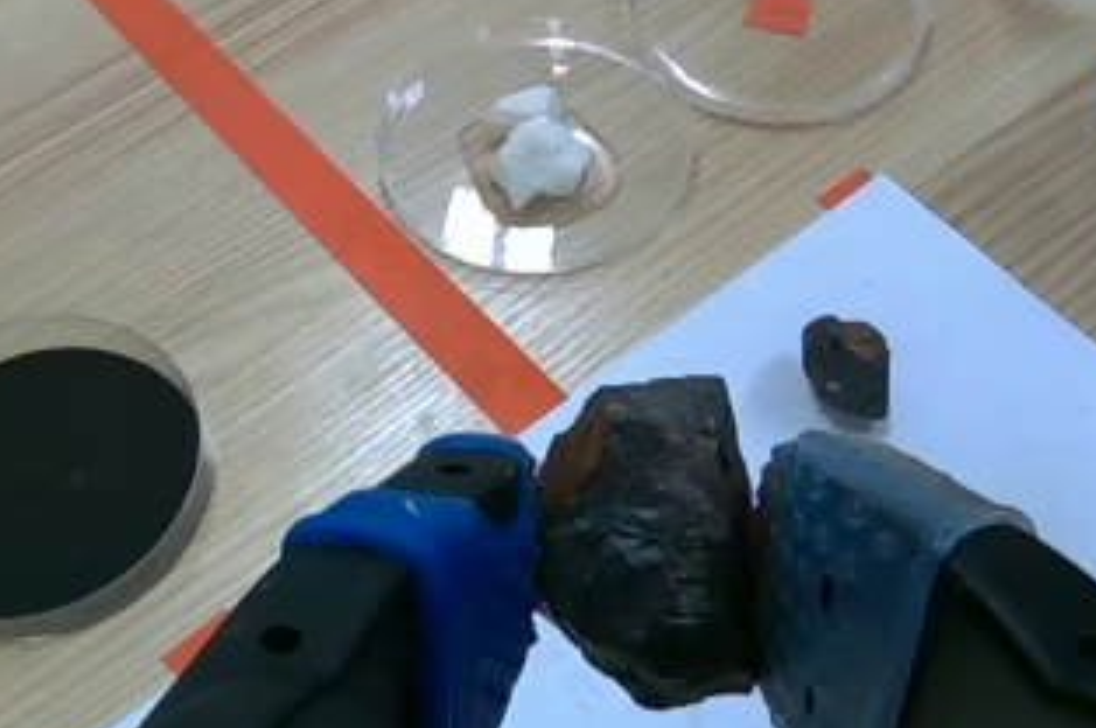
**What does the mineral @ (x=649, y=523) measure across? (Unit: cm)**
around 2.2 centimeters

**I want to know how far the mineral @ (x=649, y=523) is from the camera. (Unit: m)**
around 0.139 meters

